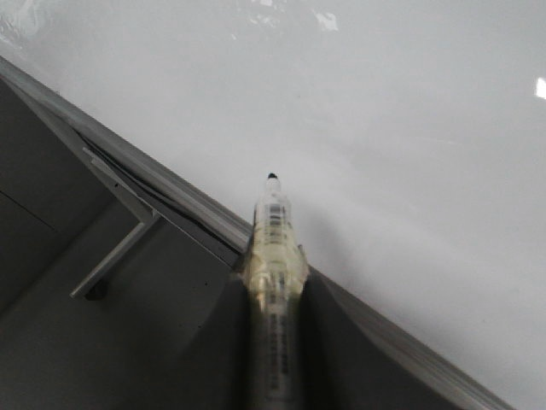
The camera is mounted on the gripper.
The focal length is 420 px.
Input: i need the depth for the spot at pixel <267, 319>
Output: That's 0.100 m.
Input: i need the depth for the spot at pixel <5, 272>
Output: That's 1.144 m.
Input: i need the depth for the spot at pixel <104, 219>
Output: That's 1.327 m.
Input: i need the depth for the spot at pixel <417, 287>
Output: That's 0.219 m.
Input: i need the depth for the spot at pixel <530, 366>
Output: That's 0.196 m.
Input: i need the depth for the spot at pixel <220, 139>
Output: That's 0.277 m.
